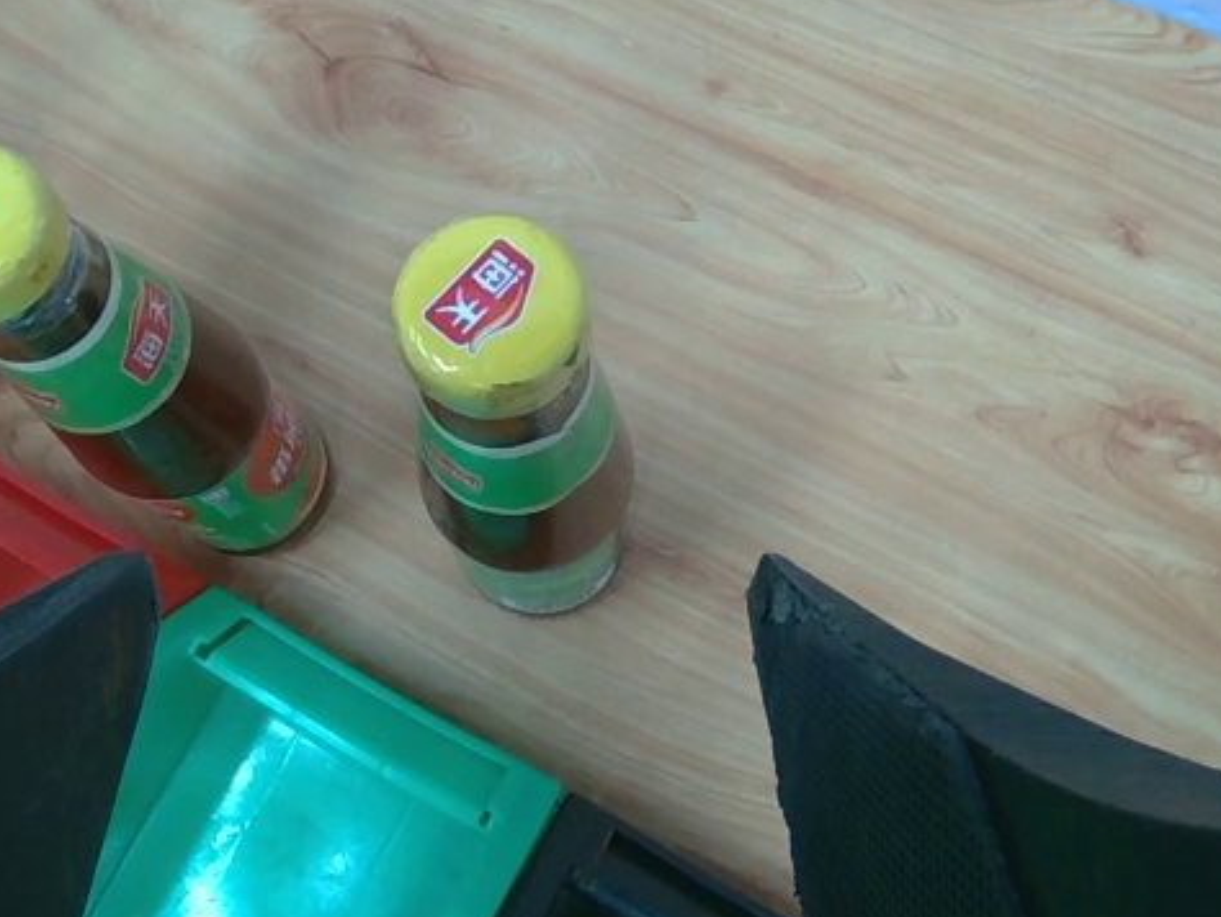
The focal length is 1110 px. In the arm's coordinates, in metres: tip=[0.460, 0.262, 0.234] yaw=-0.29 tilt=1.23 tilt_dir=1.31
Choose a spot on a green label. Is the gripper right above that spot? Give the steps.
Green label: pixel (104, 382)
Going straight down, the gripper lands at: (524, 735)
Error right in the picture ≈ -0.080 m
Error up in the picture ≈ 0.059 m
Picture right, in the arm's axes = (cos(yaw), sin(yaw)) = (cos(-0.29), sin(-0.29)) = (0.958, -0.286)
Picture up, in the arm's axes = (-sin(yaw), cos(yaw)) = (0.286, 0.958)
Move = error right × picture right + error up × picture up = -0.080 × (0.958, -0.286) + 0.059 × (0.286, 0.958) = (-0.060, 0.079) m
New position = tip + move = (0.460, 0.262) + (-0.060, 0.079) = (0.400, 0.341) m
Distance to move = √((-0.060)² + 0.079²) = 0.099 m
Lined up (within 0.02 m)? 0.099 ≥ 0.02, so no
